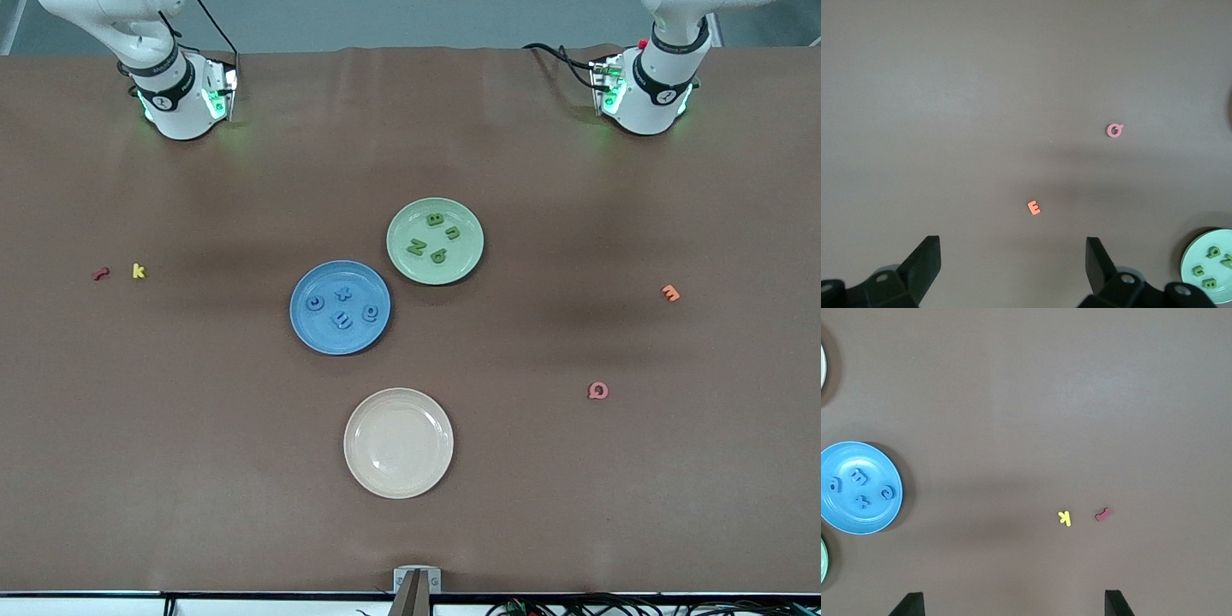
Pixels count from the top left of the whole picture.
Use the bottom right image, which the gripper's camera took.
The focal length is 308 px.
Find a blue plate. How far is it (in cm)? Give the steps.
Location: (836, 512)
Edge pixels: (855, 441), (855, 534)
Size in pixels = 534 - 441 = 93 px
True size ~ 19.8 cm
Depth = focal length * true size / size in pixels = 308 * 19.8 / 93 = 65.6 cm
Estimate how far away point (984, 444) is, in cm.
63.2
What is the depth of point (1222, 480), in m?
0.629
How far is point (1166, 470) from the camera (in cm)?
62.9
